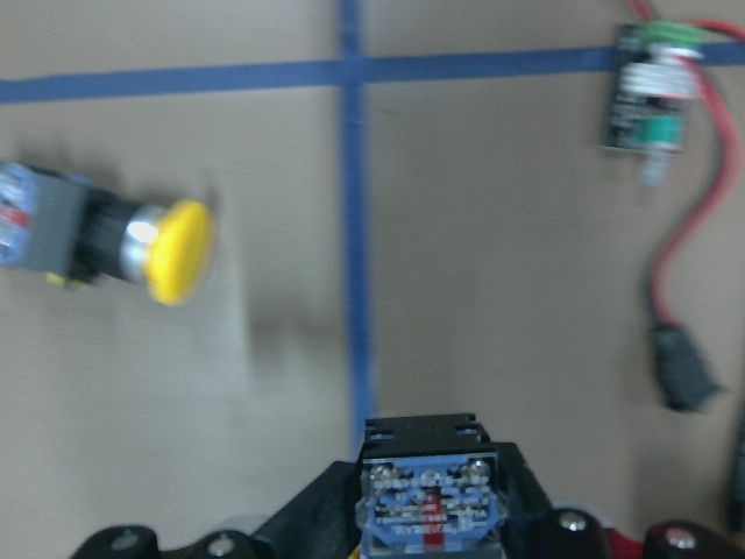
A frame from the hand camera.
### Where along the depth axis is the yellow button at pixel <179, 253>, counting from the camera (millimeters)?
~189 mm

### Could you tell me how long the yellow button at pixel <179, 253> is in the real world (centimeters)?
~3.7 cm

